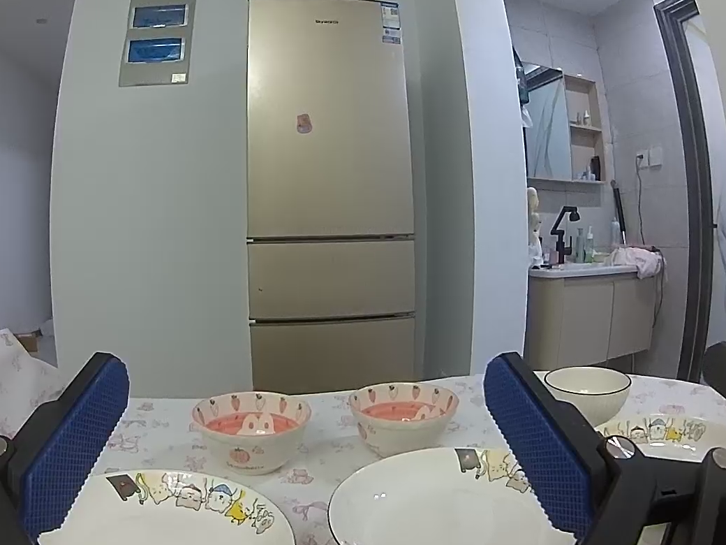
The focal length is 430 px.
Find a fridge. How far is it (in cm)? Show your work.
Location: (329, 170)
Edges: (247, 196), (411, 192)
Size in pixels = √((411 - 247)² + (196 - 192)²) = 164 px
True size ≈ 51.2 cm
Distance = focal length · true size / size in pixels = 430 · 51.2 / 164 = 134.2 cm
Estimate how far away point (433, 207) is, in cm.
179.8
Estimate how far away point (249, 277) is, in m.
1.27
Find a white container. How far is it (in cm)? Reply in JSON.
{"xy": [596, 397], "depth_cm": 35.8}
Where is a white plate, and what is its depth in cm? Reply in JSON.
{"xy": [445, 523], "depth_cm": 27.4}
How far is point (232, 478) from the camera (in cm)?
38.3
